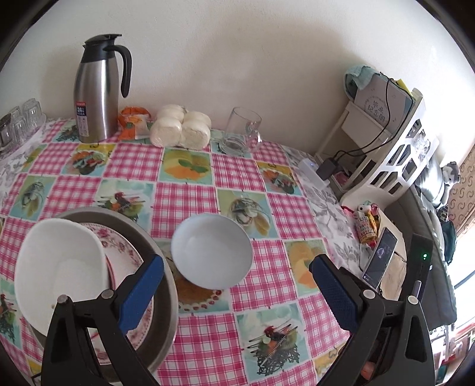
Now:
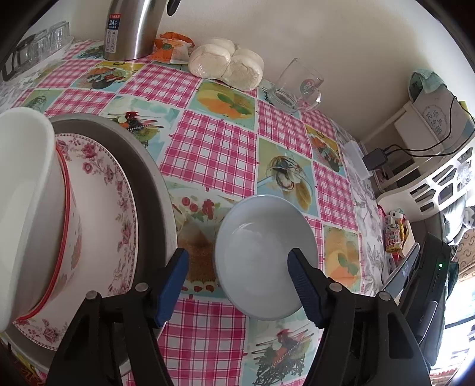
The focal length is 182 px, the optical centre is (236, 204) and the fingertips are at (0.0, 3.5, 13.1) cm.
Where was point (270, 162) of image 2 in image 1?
[230, 207]
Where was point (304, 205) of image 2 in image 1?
[264, 232]
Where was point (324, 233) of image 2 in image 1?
[287, 248]
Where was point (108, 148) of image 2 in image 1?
[115, 229]
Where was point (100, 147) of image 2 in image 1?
[110, 230]
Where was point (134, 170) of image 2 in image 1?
[136, 241]
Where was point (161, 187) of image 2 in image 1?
[155, 248]
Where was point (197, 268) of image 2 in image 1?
[191, 294]
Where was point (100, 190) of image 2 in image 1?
[118, 257]
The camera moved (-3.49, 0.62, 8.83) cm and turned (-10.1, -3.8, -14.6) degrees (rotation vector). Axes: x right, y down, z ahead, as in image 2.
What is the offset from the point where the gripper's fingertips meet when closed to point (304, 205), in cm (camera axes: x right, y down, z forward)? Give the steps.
In image 1: (264, 232)
Lens distortion: too large to triangulate
Depth by eye ≈ 26.7 cm
Right of the camera ≈ 10.5 cm
Down from the camera ≈ 0.2 cm
Offset = (right, down, depth) - fingertips = (10.5, 0.2, 26.7) - (0.0, 3.5, 13.1) = (10.5, -3.3, 13.6) cm
If I closed now, would that point be between the fingertips? no
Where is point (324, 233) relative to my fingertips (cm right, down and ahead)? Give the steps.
In image 1: (287, 248)
Lens distortion: too large to triangulate
Depth by eye ≈ 26.4 cm
Right of the camera ≈ 14.1 cm
Down from the camera ≈ 4.7 cm
Offset = (right, down, depth) - fingertips = (14.1, 4.7, 26.4) - (0.0, 3.5, 13.1) = (14.1, 1.2, 13.3) cm
If I closed now, would that point be between the fingertips? no
